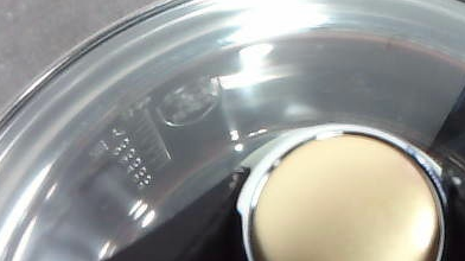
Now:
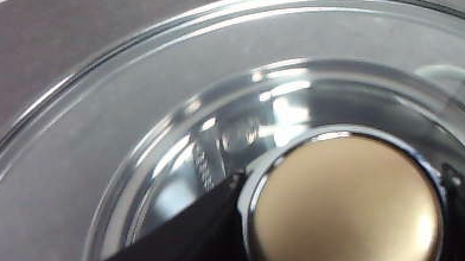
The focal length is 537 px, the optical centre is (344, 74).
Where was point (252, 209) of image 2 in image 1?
moved
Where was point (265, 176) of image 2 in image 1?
moved
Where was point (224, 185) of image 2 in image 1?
on the gripper
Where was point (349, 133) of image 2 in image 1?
moved
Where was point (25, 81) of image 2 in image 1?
out of view
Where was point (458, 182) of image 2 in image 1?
on the gripper
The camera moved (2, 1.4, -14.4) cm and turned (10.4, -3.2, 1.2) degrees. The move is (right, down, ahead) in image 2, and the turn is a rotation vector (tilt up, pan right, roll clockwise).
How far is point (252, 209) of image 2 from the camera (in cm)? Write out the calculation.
In image 1: it moved, so can't triangulate
Depth by eye ~ 10.2 cm
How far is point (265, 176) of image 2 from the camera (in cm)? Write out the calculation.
In image 1: it moved, so can't triangulate
Depth by eye ~ 10.5 cm
